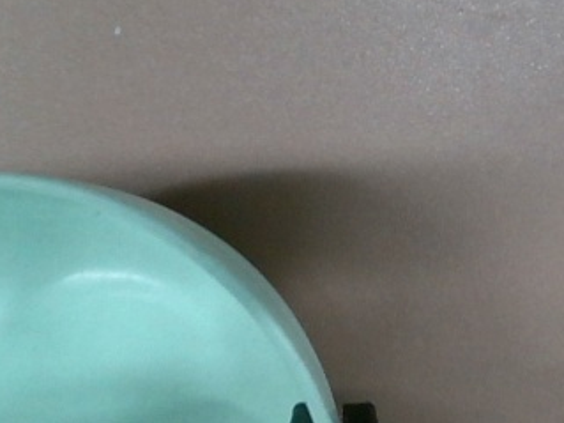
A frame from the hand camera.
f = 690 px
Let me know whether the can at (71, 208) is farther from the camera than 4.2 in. I'd need a view that shows the can, and this one doesn't.
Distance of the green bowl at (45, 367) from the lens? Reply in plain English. From the lens, the green bowl at (45, 367) is about 7.5 in away.
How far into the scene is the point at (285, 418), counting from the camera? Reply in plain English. By my estimate, the point at (285, 418) is 7.1 in from the camera.
